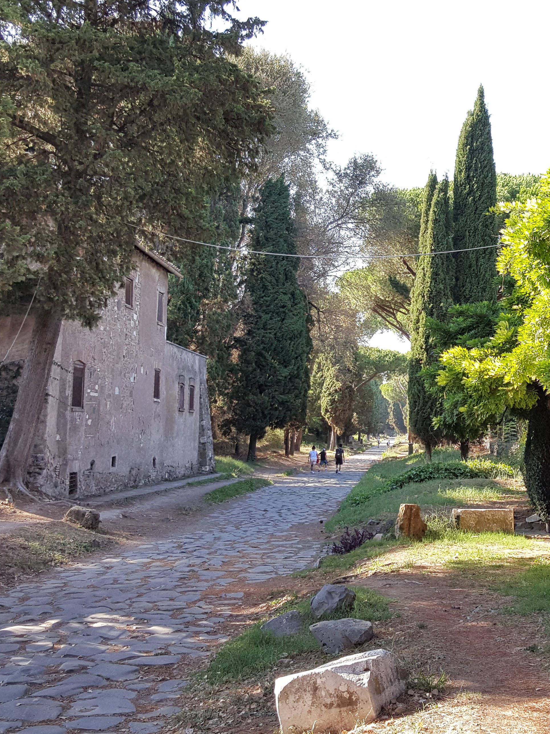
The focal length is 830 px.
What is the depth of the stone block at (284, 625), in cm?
709.8
